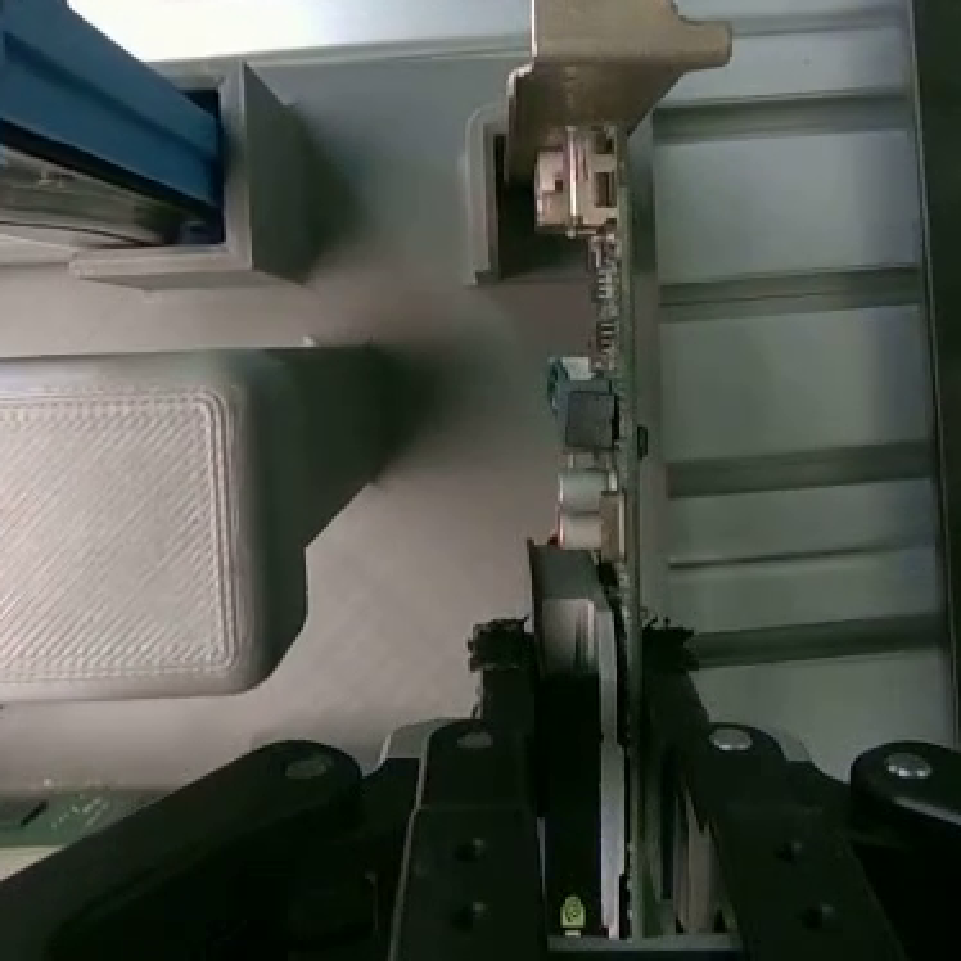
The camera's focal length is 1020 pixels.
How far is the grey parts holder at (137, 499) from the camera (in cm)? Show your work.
Actual size: about 2.8 cm
Edges: (152, 356), (165, 695)
Size in pixels = sqrt((165 - 152)^2 + (695 - 356)^2) = 339 px
Distance from the camera = focal length * actual size / size in pixels = 1020 * 2.8 / 339 = 8.4 cm
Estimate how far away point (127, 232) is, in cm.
16.9
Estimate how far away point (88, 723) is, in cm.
22.2
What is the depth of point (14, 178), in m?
0.123
